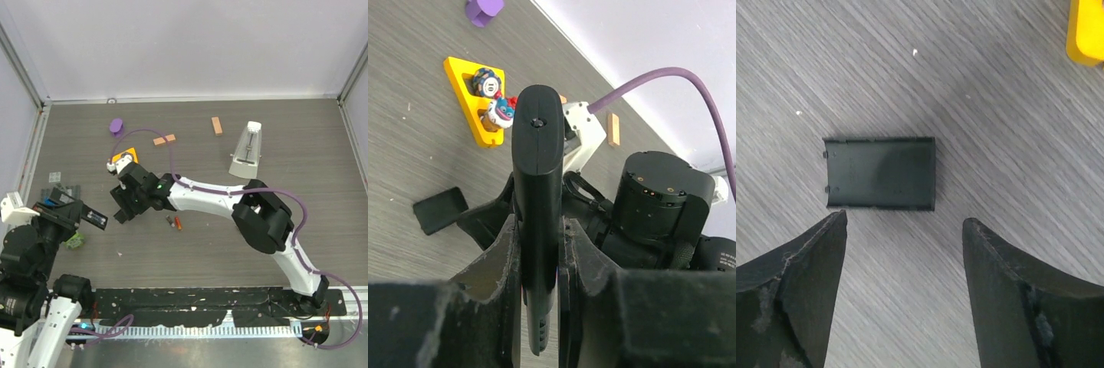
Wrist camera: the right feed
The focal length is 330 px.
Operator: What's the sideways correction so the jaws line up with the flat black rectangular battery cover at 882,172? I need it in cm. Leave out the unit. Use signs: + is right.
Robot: -1.2
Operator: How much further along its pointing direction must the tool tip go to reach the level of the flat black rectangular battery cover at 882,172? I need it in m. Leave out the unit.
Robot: 0.038
